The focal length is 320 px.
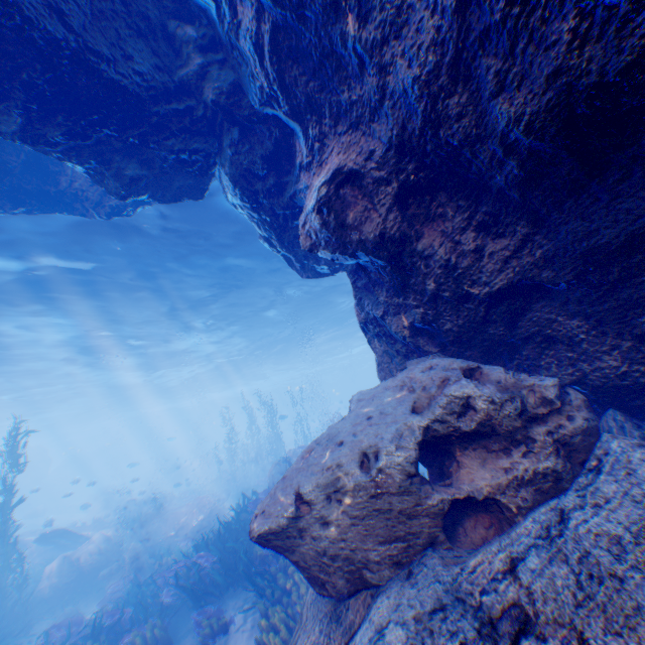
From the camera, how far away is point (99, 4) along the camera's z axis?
155 inches

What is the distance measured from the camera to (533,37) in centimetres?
209

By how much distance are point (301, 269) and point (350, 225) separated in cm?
343

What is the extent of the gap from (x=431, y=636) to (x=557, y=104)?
12.7 feet

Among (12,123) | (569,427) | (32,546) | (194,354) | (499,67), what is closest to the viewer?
(499,67)

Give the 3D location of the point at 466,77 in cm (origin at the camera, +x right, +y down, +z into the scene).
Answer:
(119, -203, 267)

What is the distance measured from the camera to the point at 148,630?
8445 millimetres

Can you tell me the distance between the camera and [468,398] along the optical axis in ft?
11.7

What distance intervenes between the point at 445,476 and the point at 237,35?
20.1 feet

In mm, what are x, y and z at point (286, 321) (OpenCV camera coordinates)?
(-2981, -42, 26875)

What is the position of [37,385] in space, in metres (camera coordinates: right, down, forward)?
(-23.90, 5.29, 27.08)

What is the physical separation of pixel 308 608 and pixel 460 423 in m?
3.04

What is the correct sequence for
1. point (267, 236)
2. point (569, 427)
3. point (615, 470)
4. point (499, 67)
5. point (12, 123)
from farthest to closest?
point (267, 236), point (12, 123), point (569, 427), point (615, 470), point (499, 67)

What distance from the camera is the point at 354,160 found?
390 centimetres

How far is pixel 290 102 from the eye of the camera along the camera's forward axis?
4.38 meters

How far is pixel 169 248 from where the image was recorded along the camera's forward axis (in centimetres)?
1300

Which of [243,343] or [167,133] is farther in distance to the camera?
[243,343]

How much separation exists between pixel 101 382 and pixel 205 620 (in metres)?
29.8

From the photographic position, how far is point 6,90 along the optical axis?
160 inches

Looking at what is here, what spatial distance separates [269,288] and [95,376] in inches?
812

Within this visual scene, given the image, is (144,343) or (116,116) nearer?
(116,116)

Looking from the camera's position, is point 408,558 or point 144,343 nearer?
point 408,558

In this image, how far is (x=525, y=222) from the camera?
3.23 meters
